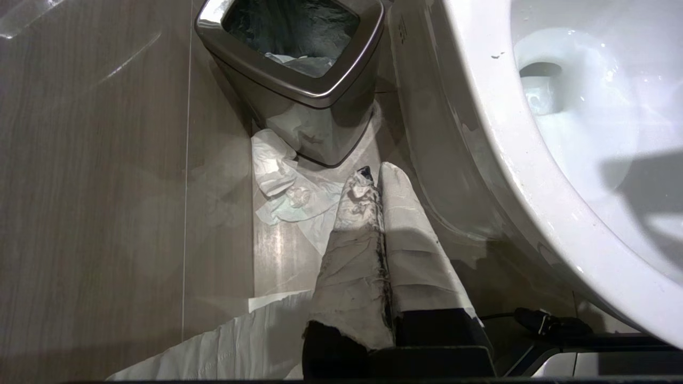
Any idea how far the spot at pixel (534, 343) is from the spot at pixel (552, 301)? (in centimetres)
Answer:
24.6 cm
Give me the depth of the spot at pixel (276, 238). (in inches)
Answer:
27.0 in
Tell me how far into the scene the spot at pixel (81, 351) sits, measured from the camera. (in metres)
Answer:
0.243 m
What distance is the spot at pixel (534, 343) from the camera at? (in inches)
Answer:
17.0 in
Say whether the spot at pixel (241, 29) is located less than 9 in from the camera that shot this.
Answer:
no
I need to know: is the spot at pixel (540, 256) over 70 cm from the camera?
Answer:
no
